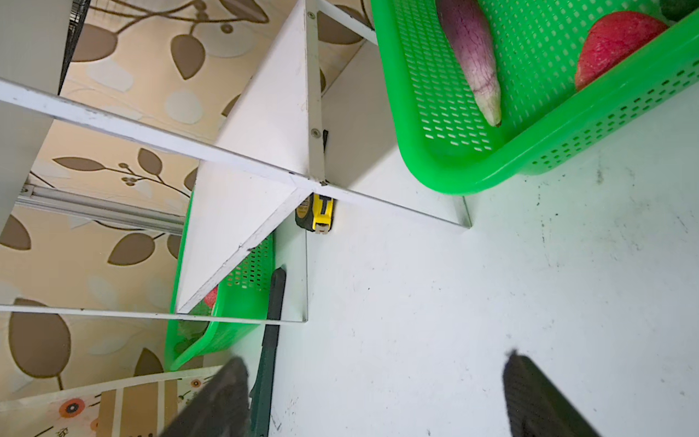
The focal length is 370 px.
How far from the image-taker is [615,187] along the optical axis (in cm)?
22.9

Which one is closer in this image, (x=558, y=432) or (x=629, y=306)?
(x=558, y=432)

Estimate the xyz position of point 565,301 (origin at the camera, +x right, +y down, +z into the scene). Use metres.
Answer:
(0.146, 0.052, 0.246)

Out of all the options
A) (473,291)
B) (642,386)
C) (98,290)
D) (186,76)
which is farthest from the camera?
(98,290)

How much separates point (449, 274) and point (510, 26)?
0.22m

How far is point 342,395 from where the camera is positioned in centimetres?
42.7

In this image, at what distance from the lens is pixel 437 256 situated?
34.7cm

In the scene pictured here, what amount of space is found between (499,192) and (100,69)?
0.63 m

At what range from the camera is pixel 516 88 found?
0.30 metres

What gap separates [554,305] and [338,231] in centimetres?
29.3

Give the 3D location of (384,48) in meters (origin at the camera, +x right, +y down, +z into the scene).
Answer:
(0.032, -0.141, 0.309)

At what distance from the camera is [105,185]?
843 mm

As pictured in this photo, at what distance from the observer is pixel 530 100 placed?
28.4 cm

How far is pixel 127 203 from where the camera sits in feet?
2.96

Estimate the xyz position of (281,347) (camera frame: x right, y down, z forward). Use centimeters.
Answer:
(-9.3, 17.0, 56.4)

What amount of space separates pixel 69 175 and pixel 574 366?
3.065 ft

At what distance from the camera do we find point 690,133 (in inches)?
7.81

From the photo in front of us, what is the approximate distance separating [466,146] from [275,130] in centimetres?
15.5

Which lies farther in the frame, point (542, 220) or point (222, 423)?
point (542, 220)

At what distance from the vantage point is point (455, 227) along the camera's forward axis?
0.31m

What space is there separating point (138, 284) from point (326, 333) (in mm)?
609

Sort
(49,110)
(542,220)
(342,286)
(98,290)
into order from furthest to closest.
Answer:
(98,290) → (342,286) → (542,220) → (49,110)

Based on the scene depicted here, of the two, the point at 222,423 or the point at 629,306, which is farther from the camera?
the point at 629,306
